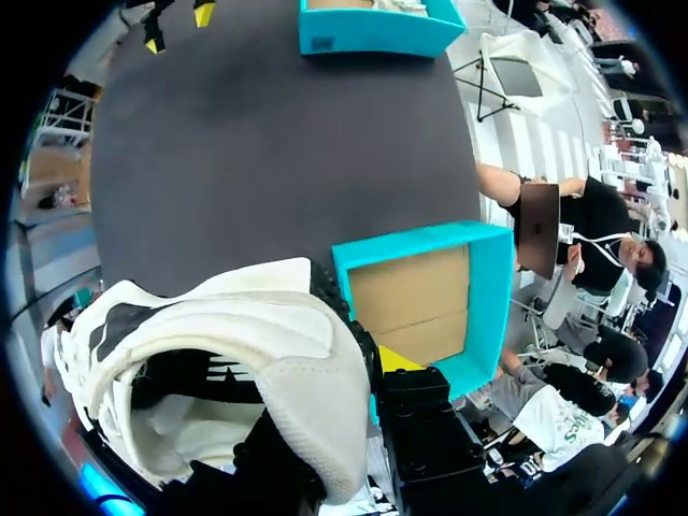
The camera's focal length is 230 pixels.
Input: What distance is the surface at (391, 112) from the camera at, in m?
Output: 0.363 m, roughly.
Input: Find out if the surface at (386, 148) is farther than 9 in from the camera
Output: yes
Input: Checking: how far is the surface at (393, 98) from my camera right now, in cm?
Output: The surface at (393, 98) sits about 35.5 cm away.
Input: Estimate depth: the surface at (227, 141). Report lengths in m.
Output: The surface at (227, 141) sits about 0.320 m away.
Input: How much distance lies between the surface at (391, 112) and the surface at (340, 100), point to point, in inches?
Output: Around 4.0 in.
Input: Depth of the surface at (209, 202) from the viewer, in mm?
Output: About 344 mm from the camera.
